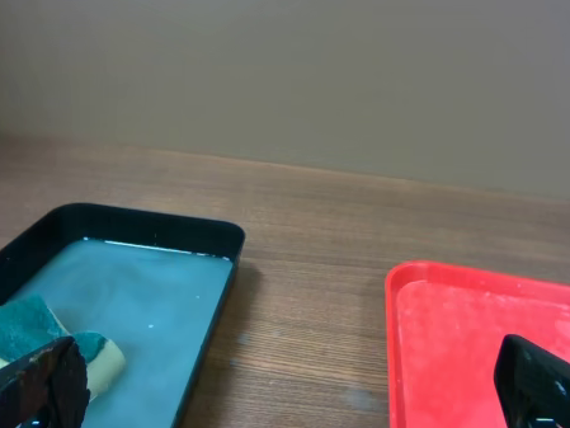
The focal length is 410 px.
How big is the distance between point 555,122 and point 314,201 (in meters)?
0.34

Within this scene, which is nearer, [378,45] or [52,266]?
[52,266]

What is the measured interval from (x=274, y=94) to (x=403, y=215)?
9.42 inches

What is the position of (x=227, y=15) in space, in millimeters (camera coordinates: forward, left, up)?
(528, 73, 254)

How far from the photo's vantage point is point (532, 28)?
48.5cm

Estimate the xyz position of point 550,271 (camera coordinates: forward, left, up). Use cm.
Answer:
(42.8, -28.1, -6.0)

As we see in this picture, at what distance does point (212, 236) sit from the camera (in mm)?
390

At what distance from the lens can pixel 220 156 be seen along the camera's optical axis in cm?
62.4

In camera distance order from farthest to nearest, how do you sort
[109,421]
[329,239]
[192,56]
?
[192,56] > [329,239] > [109,421]

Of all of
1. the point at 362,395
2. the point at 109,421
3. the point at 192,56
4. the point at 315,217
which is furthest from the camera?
the point at 192,56

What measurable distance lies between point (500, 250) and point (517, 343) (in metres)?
0.41

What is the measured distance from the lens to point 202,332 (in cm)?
31.8

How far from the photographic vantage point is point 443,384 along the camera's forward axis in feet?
0.96

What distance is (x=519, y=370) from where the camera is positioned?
0.09 metres

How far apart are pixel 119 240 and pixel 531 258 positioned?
1.434 feet

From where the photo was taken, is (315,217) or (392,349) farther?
(315,217)

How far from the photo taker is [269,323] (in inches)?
13.22

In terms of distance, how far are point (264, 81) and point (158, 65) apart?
0.15 metres

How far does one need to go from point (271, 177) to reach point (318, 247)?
0.17 m

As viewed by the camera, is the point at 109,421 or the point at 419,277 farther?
the point at 419,277

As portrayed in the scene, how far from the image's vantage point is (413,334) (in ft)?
1.09

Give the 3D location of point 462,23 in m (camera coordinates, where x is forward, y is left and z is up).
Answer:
(0.493, -0.216, 0.231)

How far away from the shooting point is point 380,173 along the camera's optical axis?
1.996ft
